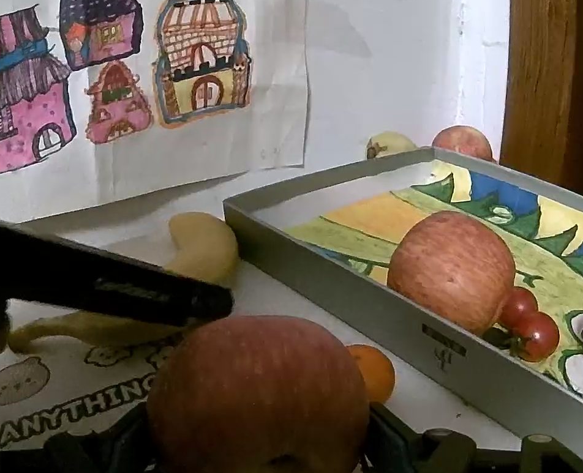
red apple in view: 1
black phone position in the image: No black phone in view
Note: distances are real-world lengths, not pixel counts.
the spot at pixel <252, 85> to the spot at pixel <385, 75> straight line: 6 inches
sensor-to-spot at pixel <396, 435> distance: 4 inches
